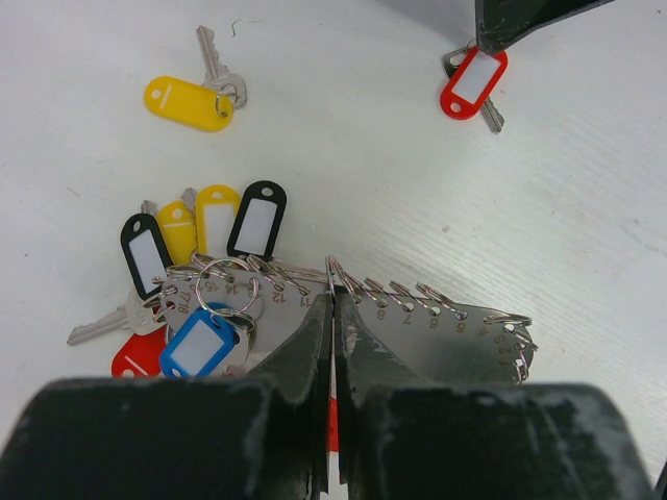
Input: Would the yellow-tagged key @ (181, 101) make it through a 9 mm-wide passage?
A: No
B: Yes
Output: A: No
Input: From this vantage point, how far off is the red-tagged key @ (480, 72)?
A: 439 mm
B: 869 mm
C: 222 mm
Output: C: 222 mm
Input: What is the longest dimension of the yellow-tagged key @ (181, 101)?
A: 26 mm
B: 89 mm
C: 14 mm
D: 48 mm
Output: D: 48 mm
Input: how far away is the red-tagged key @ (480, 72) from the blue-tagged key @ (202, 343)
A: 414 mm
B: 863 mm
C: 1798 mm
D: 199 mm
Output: D: 199 mm
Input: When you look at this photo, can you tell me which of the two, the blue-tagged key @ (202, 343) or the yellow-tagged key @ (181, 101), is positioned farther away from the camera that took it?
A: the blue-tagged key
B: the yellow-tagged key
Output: B: the yellow-tagged key
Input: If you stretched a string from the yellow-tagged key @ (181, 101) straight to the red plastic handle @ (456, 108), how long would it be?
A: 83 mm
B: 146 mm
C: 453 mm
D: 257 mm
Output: B: 146 mm
